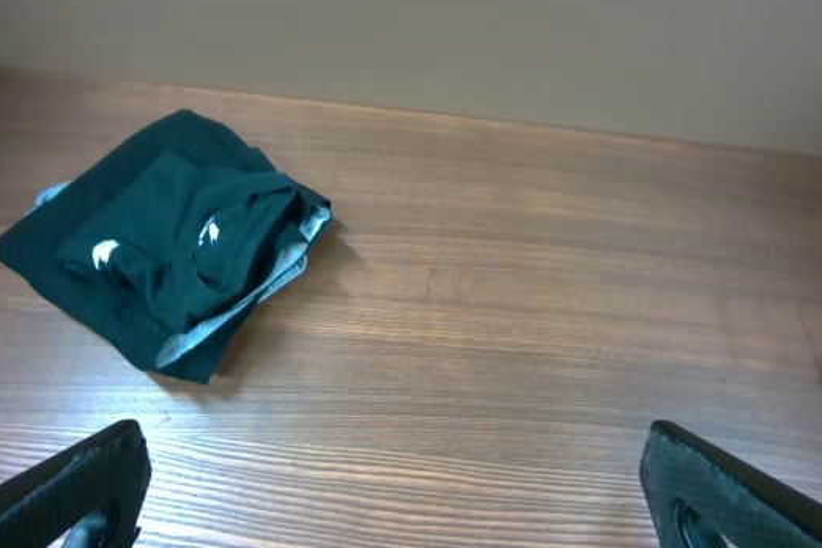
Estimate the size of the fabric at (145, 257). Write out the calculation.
Real size: about 25.4 cm
Opposite edges: (90, 326), (241, 140)
Size in pixels = sqrt((241 - 90)^2 + (326 - 140)^2) = 240 px
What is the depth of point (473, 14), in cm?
63.5
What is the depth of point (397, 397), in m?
0.53
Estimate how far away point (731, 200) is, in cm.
74.0
